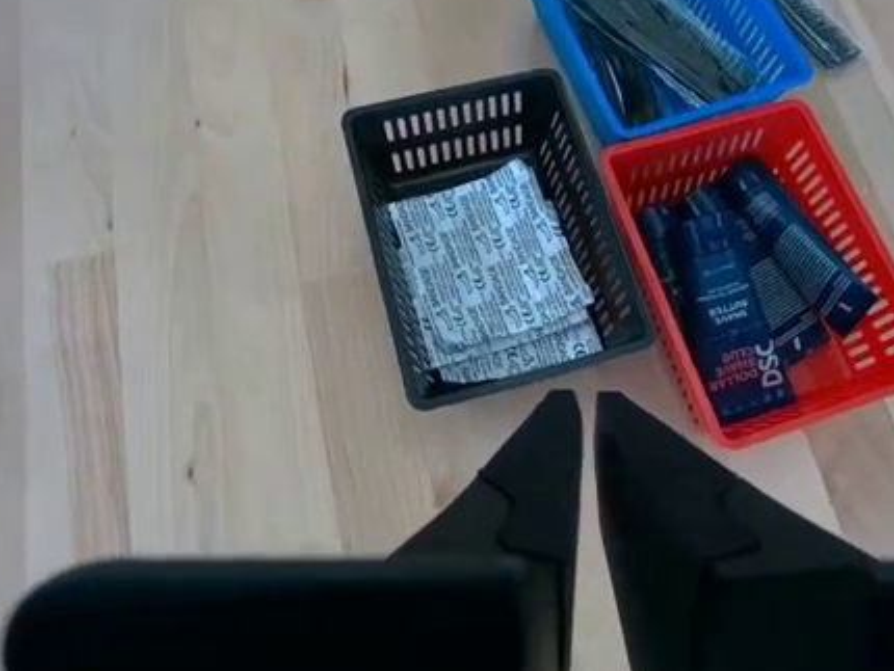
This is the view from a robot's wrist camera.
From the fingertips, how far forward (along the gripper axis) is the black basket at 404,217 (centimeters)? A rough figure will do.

25 centimeters

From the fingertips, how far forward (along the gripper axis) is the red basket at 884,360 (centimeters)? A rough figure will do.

20 centimeters

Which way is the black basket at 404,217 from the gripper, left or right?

left

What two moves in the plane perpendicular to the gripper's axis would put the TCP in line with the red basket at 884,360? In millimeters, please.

right 160 millimeters and down 81 millimeters

